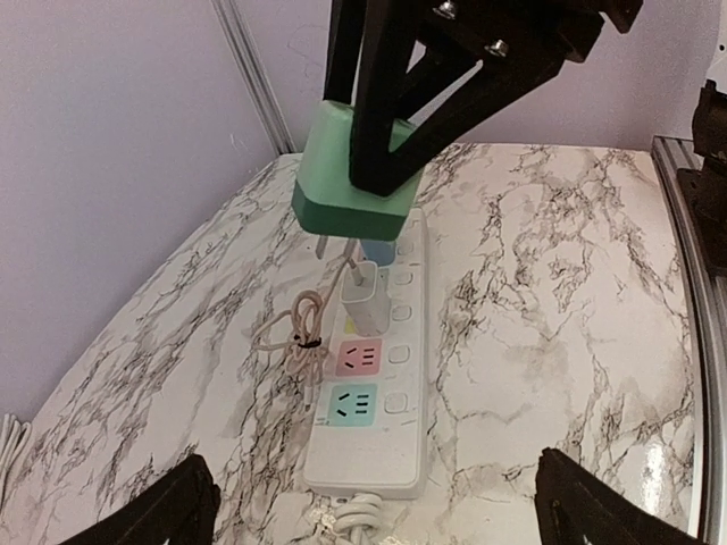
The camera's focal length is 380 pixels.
### If a gradient fades the image to black at its top edge, which of the white power strip at column 367, row 447 or the green adapter at column 329, row 207 would be dimmed more?
the green adapter

### With a gradient filter shading the upper part of the frame, which of the white power strip at column 367, row 447 or the green adapter at column 329, row 207 receives heavier shading?
the green adapter

